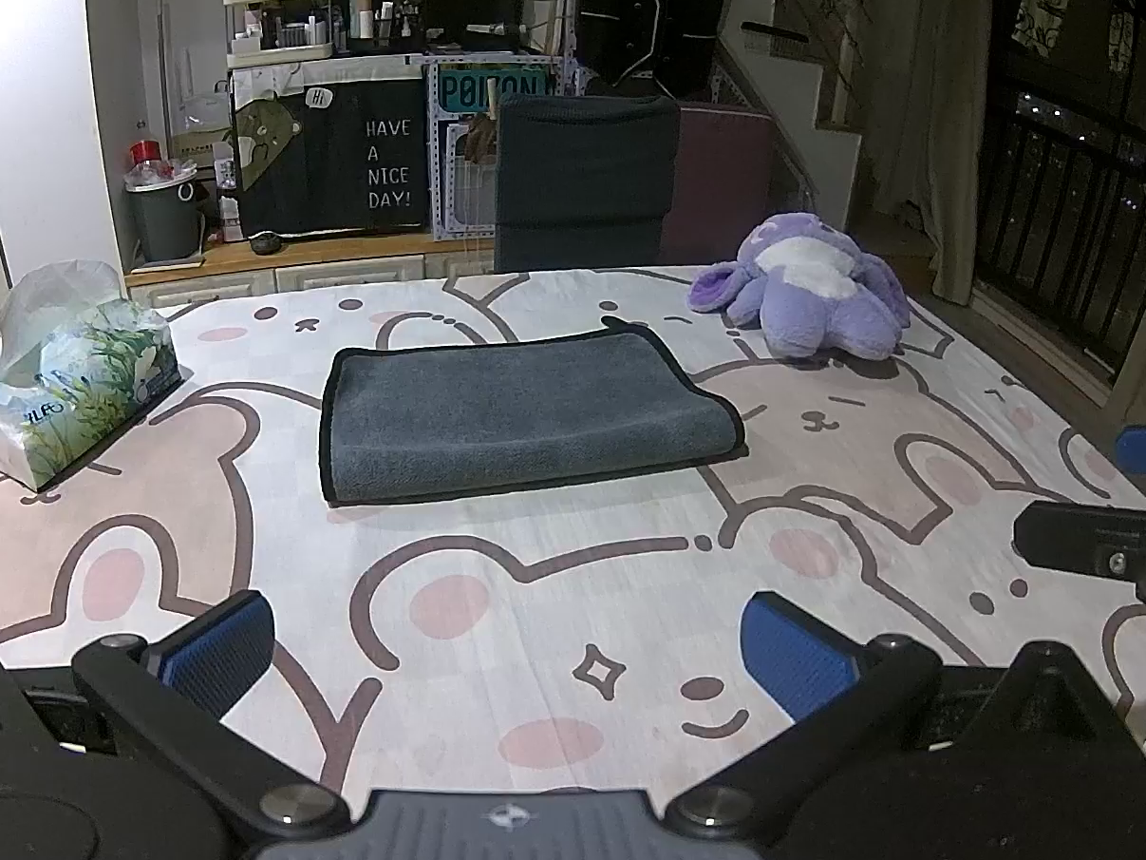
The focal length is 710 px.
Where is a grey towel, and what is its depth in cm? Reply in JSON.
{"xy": [523, 412], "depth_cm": 52.7}
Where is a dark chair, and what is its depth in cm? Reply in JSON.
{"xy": [586, 181], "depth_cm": 132.5}
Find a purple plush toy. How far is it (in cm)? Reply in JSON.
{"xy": [812, 296], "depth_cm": 60.7}
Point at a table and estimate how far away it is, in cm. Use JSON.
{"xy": [414, 594], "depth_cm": 39.4}
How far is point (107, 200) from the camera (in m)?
1.85
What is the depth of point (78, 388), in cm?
45.6
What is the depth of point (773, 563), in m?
0.42
